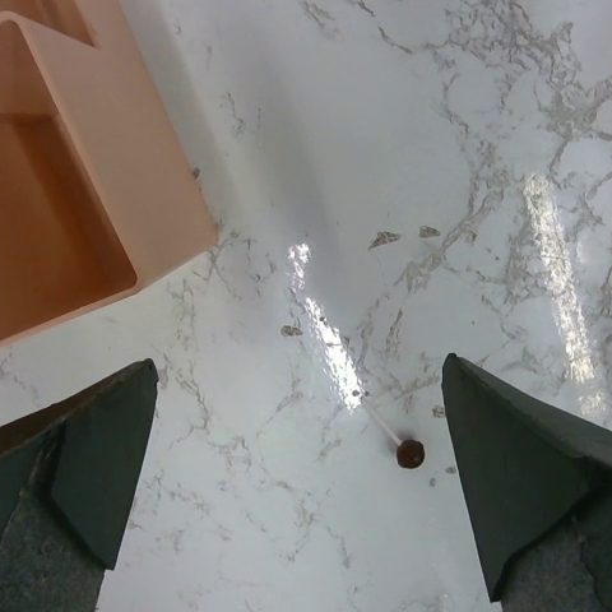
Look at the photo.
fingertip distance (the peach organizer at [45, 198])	150 mm
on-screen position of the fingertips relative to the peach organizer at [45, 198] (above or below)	below
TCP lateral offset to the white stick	right: 36 mm
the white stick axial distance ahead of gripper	41 mm
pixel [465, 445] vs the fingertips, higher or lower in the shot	lower
